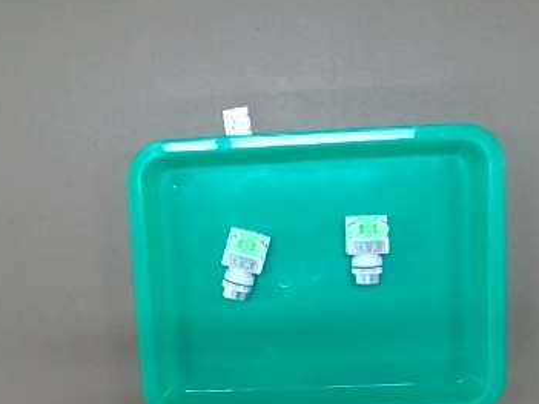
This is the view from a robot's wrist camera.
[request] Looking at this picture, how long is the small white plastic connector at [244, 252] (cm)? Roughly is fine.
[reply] ~6cm.
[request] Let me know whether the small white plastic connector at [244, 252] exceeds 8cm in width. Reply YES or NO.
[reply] NO.
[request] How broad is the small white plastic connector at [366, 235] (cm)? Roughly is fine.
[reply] ~4cm.
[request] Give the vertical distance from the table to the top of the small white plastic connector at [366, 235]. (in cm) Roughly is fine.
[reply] ~3cm.
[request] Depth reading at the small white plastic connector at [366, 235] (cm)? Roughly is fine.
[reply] ~52cm.
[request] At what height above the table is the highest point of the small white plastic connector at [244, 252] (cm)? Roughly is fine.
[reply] ~3cm.
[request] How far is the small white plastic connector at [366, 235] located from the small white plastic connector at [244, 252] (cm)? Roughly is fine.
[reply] ~11cm.
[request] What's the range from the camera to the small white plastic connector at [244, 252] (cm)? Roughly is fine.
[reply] ~53cm.
